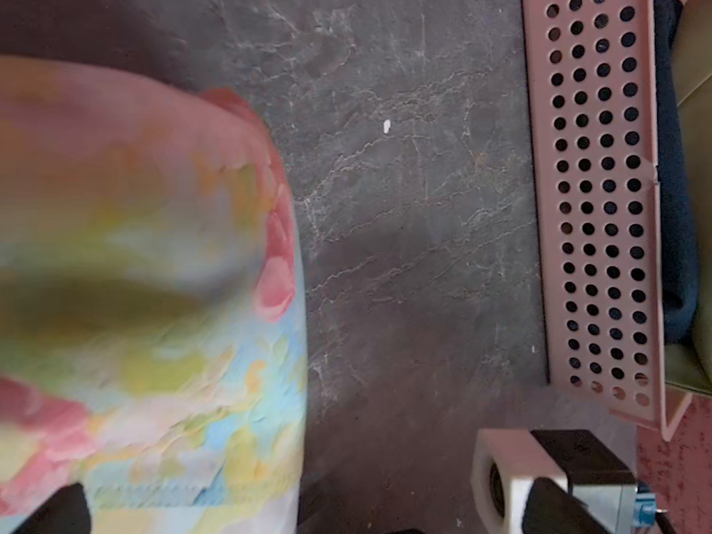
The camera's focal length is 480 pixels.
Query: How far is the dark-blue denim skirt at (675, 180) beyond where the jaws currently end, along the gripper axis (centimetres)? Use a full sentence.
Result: The axial distance from the jaws to the dark-blue denim skirt at (675, 180) is 22.7 centimetres.
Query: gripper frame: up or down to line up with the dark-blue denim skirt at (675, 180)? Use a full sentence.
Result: For pointing at the dark-blue denim skirt at (675, 180), the required vertical shift in the gripper's frame is down.
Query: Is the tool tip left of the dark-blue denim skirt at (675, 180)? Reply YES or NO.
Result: YES.
